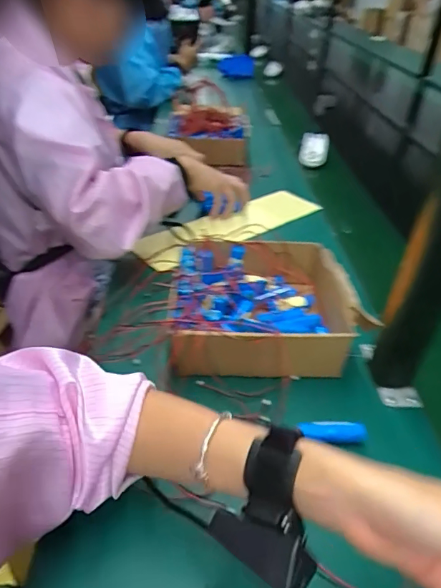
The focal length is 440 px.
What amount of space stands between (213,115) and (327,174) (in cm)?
33.6

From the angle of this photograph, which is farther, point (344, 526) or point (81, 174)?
point (81, 174)

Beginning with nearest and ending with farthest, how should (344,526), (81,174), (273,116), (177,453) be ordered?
(344,526), (177,453), (81,174), (273,116)

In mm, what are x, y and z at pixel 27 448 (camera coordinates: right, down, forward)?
(-114, 91, 260)

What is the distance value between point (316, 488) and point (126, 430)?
144 mm

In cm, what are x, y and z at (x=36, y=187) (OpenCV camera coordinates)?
(-26.6, -15.3, 63.2)

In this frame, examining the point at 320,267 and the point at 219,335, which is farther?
the point at 320,267

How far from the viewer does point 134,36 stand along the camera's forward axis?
0.79 m

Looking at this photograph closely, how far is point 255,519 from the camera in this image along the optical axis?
0.969 feet

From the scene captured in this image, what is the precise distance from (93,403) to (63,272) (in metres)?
0.54

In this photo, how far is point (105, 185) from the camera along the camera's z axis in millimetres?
593

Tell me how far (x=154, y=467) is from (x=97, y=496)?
46 mm

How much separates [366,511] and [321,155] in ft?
3.36

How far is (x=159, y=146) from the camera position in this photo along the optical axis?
0.96m

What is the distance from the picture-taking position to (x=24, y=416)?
10.54 inches

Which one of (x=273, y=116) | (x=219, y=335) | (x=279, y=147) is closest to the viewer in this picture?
(x=219, y=335)

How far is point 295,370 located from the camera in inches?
20.34

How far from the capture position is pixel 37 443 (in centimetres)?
26.7

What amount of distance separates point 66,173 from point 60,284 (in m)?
0.28

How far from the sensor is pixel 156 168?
669 mm

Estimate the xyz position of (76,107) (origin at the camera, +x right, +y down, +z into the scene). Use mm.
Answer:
(-217, -282, 662)

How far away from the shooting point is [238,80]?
1926mm

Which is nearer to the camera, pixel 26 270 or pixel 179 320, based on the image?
pixel 179 320
